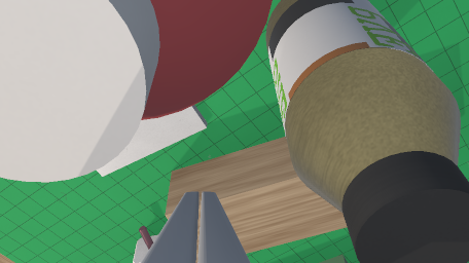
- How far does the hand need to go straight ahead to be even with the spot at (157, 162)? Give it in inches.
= 3.1
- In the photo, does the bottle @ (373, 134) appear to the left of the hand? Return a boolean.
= false
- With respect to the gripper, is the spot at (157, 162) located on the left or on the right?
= left
